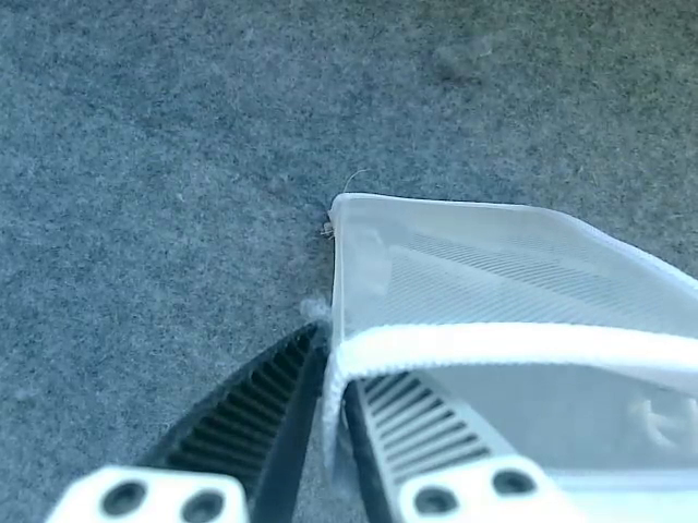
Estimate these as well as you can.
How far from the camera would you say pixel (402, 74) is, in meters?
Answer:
0.303 m.
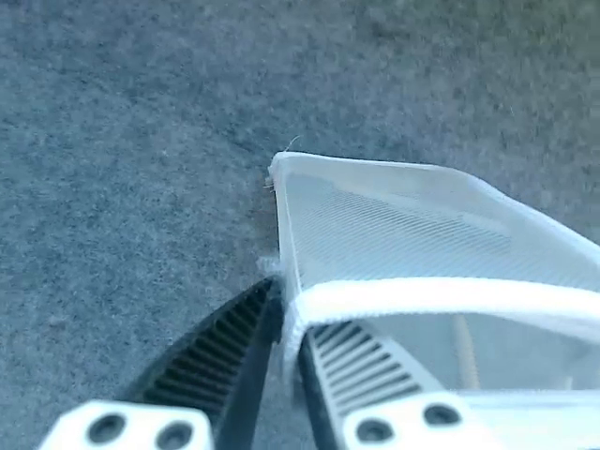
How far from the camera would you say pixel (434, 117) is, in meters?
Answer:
0.302 m.
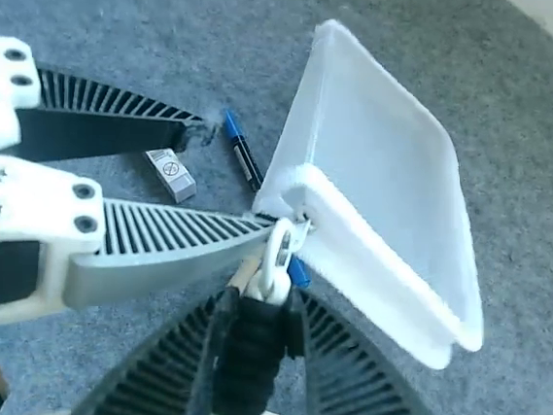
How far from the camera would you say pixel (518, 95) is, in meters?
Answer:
0.377 m.
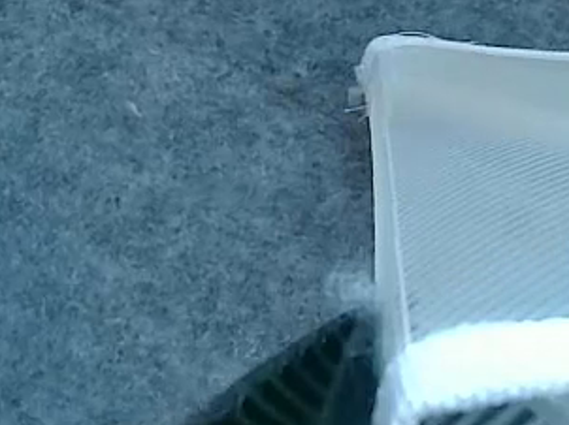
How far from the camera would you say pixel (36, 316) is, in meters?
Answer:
0.309 m.
